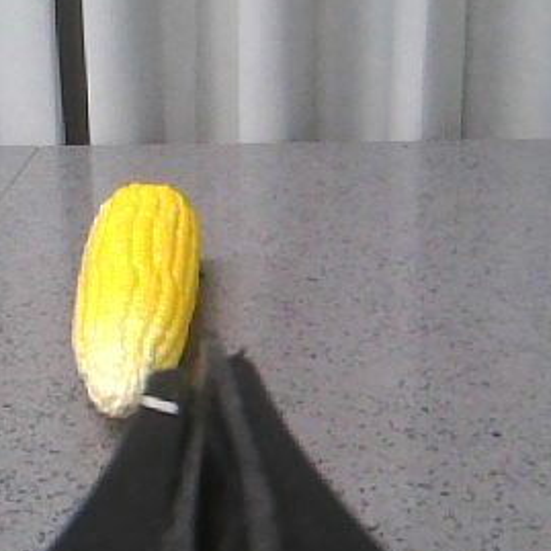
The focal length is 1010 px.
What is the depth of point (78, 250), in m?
0.54
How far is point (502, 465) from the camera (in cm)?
33.1
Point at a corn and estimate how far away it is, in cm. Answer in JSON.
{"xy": [138, 285], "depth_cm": 38.1}
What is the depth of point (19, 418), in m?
0.37
